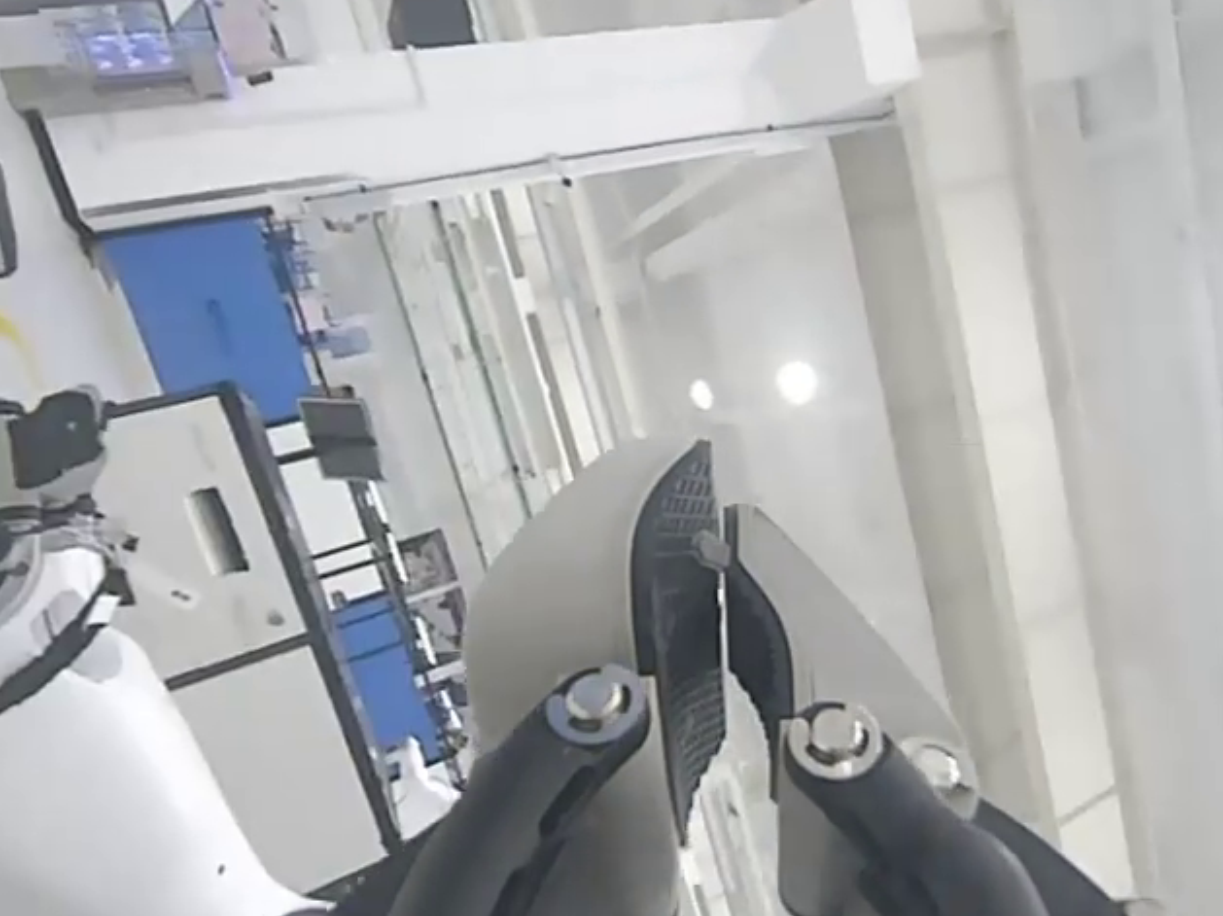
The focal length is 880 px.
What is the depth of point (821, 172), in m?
3.416
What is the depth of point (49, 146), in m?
3.121
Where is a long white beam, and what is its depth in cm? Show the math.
Pixel: (397, 125)
Endpoints: (65, 176), (917, 48)
Size in pixels = √((917 − 65)² + (176 − 48)²) = 862 px
True size ≈ 305.8 cm
Depth = focal length × true size ÷ size in pixels = 880 × 305.8 ÷ 862 = 312.2 cm
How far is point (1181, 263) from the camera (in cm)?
272.3
